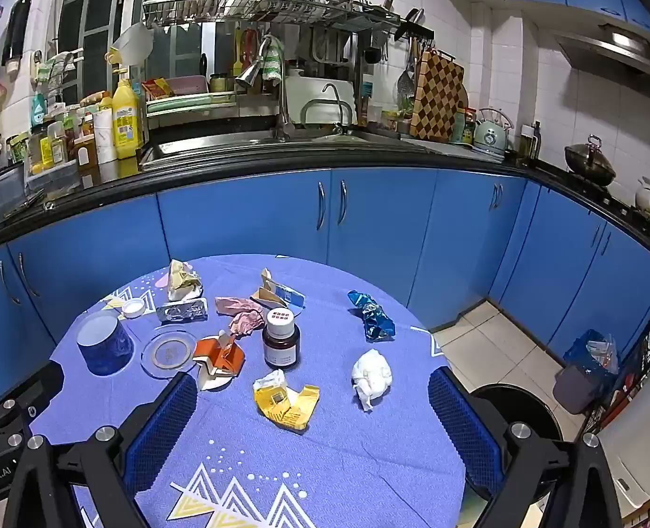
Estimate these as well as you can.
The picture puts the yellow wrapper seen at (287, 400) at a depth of 27.3 cm.
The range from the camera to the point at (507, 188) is 102.4 cm.
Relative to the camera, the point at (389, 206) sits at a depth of 76.5 cm.
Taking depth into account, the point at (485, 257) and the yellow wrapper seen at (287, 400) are 121.1 cm apart.
